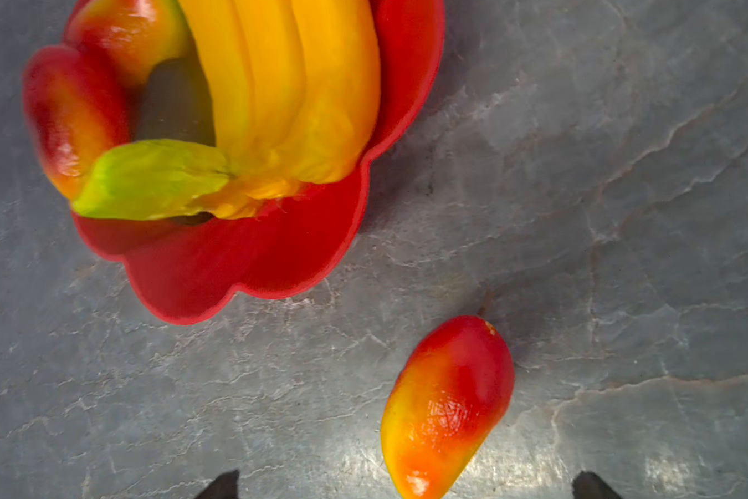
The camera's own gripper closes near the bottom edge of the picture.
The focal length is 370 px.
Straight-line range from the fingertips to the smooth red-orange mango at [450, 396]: 0.058 m.
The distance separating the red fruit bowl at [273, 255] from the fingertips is 0.140 m.
